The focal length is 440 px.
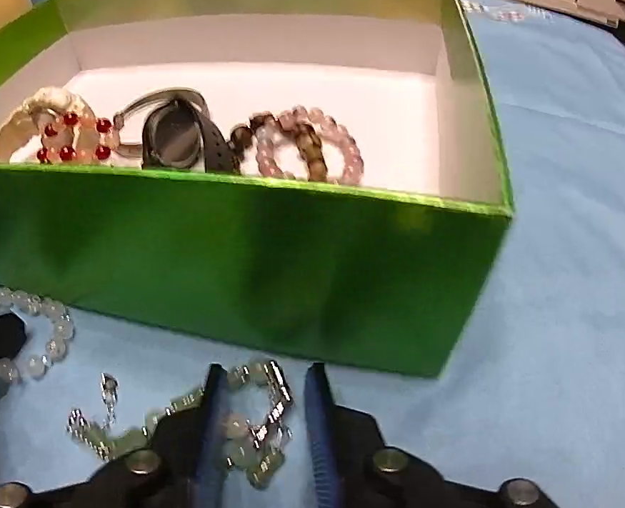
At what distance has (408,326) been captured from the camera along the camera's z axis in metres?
0.11

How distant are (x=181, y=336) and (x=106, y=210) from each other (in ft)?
0.20

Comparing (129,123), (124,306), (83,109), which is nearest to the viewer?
(124,306)

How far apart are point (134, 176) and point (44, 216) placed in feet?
0.14

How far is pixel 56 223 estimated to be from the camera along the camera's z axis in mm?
110

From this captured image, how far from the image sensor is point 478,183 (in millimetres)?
106

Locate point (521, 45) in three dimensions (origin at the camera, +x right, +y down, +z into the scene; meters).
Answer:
(0.179, -0.174, 0.311)

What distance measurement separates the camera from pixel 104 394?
13.2cm

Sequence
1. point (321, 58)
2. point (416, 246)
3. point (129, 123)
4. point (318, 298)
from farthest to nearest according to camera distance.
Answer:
1. point (321, 58)
2. point (129, 123)
3. point (318, 298)
4. point (416, 246)

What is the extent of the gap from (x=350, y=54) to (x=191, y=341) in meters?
0.20

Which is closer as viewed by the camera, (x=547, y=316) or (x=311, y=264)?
(x=311, y=264)

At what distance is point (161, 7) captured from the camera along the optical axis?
0.25 m

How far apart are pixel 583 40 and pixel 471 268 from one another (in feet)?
1.33

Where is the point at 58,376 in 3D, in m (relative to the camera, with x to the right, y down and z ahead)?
(-0.091, 0.044, 0.135)

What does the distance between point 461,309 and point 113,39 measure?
0.992 feet

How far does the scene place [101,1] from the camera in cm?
24.9

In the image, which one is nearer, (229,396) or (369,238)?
(369,238)

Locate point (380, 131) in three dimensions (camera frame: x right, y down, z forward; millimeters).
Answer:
(36, -63, 219)

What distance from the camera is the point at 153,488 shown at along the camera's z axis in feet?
0.23

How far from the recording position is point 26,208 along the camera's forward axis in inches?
4.26

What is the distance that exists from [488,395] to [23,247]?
6.40 inches

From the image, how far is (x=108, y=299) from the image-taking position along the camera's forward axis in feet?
0.46
